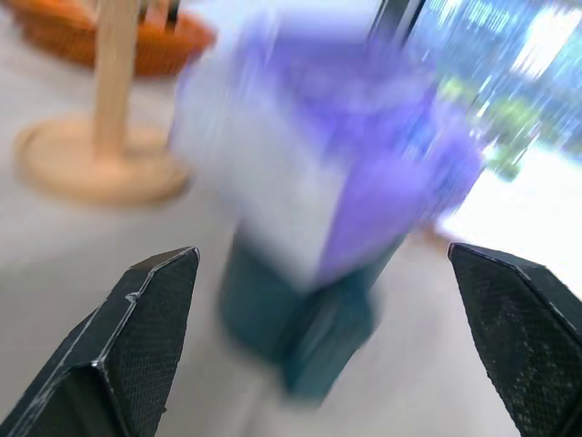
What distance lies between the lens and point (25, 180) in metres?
0.25

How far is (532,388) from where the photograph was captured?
0.07 meters

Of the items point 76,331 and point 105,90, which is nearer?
point 76,331

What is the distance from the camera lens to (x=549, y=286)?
0.07m

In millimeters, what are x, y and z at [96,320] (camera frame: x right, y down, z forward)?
(-33, 18, 63)

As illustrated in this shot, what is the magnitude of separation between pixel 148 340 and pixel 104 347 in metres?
0.01

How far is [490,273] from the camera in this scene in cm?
8.1

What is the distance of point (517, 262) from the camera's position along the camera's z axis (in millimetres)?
75

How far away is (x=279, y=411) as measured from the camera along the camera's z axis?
6.30 inches

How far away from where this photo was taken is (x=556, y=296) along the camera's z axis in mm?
65

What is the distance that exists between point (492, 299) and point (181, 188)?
0.24m

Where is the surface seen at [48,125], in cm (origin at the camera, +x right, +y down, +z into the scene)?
(-19.0, -7.4, 28.4)

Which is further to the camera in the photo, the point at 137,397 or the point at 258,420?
the point at 258,420

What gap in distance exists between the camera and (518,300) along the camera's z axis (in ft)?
0.23

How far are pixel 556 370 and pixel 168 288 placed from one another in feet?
0.25

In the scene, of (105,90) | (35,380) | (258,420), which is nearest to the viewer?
(35,380)

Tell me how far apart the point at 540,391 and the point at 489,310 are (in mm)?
20
